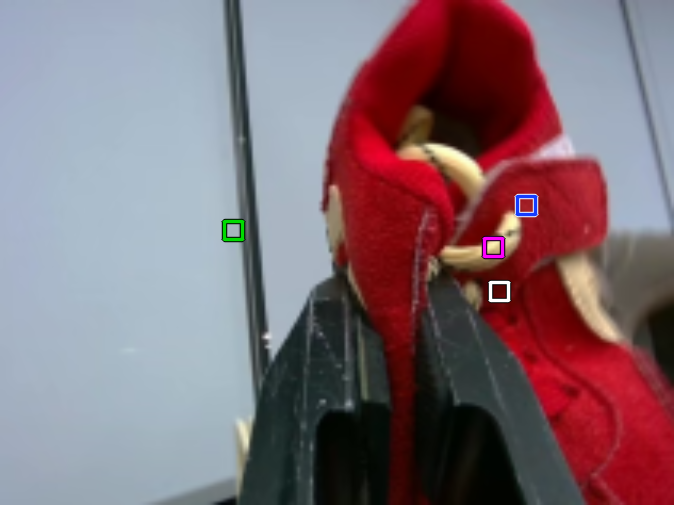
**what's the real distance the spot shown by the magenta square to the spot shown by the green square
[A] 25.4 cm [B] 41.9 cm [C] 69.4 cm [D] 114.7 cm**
[C] 69.4 cm

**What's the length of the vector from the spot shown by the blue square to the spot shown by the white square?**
2.0 cm.

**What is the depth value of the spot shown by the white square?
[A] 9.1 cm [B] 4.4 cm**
[A] 9.1 cm

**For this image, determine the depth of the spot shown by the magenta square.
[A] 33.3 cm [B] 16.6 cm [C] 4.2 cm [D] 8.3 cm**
[D] 8.3 cm

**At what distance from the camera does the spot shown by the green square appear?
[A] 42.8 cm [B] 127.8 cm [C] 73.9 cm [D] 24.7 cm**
[C] 73.9 cm

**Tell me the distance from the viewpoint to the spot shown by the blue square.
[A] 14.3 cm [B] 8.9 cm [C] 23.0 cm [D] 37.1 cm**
[B] 8.9 cm

